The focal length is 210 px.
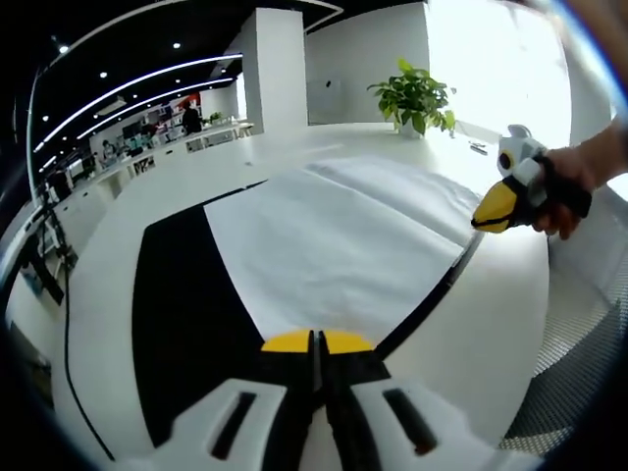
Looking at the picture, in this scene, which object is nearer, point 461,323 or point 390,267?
point 461,323

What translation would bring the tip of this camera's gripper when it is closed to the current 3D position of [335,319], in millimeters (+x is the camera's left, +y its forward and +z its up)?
(-9, 12, 3)

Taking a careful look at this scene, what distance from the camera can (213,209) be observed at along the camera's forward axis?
0.895 feet

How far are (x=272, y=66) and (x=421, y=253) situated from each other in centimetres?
299.9

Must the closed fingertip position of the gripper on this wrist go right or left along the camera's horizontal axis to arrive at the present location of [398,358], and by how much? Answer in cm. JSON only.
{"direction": "right", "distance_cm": 4.7}

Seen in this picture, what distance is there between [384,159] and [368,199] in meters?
0.223

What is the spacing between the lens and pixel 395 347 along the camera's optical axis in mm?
109

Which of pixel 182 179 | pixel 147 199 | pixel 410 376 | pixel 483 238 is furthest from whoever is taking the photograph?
pixel 182 179

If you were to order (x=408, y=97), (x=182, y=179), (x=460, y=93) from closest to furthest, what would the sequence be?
(x=182, y=179)
(x=408, y=97)
(x=460, y=93)

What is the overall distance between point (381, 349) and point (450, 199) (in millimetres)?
234

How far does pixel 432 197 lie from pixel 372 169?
0.129 metres

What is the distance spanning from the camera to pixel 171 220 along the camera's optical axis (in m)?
0.260

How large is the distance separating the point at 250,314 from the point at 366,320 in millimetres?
80

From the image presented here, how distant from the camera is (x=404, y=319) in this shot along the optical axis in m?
0.124

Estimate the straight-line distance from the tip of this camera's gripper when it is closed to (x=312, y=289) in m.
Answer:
0.039

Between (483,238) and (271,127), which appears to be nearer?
(483,238)

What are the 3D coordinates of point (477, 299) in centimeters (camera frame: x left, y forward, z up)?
(-13.3, 12.7, -5.3)

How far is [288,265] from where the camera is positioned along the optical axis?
0.172 m

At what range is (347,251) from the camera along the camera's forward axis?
0.179 m

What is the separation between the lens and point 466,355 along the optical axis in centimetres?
9.3

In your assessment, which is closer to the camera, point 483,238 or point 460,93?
point 483,238

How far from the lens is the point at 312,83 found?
2899 mm

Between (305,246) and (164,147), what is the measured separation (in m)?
2.388

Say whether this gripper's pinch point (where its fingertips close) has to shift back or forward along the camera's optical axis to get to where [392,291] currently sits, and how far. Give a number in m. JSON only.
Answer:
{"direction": "forward", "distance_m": 0.024}

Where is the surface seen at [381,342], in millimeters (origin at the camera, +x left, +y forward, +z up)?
(-41, 113, -68)

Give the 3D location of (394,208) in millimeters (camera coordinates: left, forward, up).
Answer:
(-91, 227, 31)

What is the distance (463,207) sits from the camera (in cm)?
22.4
